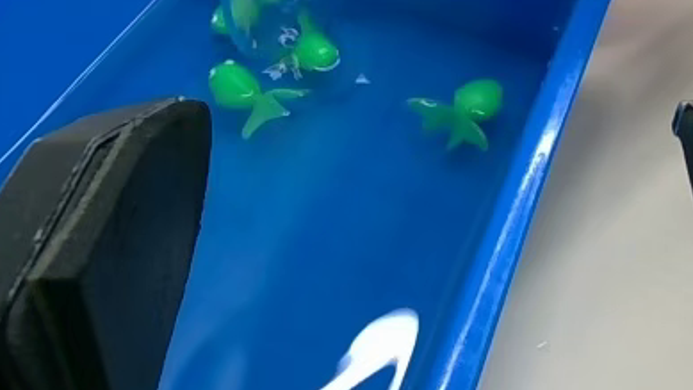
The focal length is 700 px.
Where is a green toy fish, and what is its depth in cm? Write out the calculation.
Position in the image: (476, 104)
Endpoints: (427, 129), (499, 109)
Size in the image = sqrt((499 - 427)**2 + (129 - 109)**2) = 75 px
Actual size ~ 2.7 cm
Distance from the camera = focal length * actual size / size in the image = 700 * 2.7 / 75 = 25.2 cm
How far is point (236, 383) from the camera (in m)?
0.19
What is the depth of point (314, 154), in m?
0.24
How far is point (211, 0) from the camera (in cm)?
29.0
